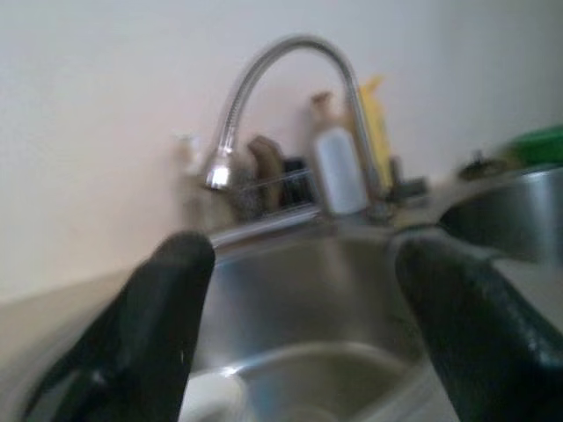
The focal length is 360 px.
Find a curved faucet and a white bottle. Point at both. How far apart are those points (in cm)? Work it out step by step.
Curved faucet: at (217, 170), depth ~ 34.2 cm
White bottle: at (337, 163), depth ~ 55.1 cm
Gap across the image ~ 14.9 cm
Depth gap = 55.1 - 34.2 = 20.9 cm
Straight-line distance = sqrt(gap across the image**2 + depth gap**2) = sqrt(14.9**2 + 20.9**2) = 25.7 cm
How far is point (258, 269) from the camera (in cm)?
51.8
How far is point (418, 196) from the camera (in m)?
0.58
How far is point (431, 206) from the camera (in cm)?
51.9
